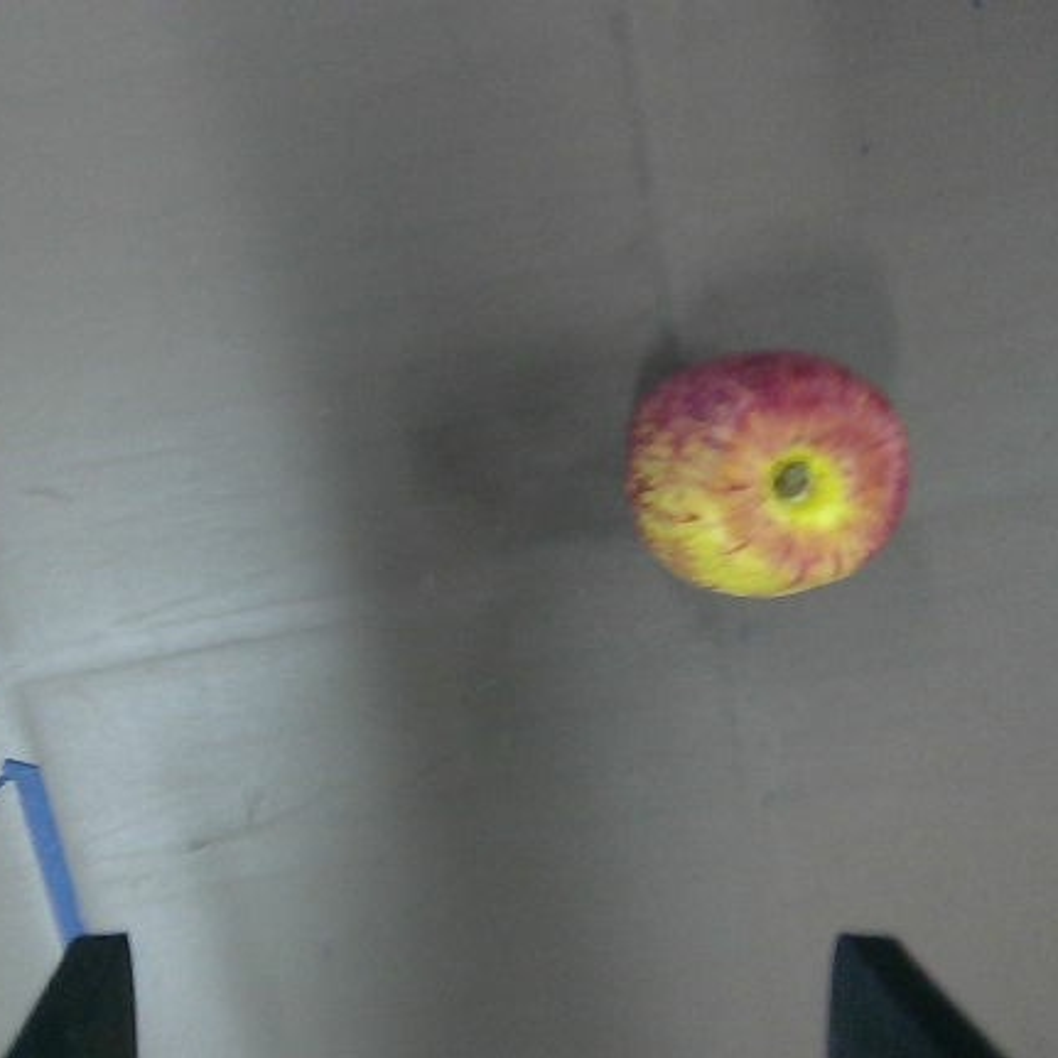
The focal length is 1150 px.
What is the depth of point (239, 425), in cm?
34.5
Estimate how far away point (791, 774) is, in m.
0.371
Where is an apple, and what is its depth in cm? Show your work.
Position in the image: (769, 460)
Edges: (629, 473), (907, 473)
Apparent size = 907 - 629 = 278 px
True size ≈ 6.8 cm
Depth = focal length * true size / apparent size = 1150 * 6.8 / 278 = 28.1 cm
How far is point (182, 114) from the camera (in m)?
0.321
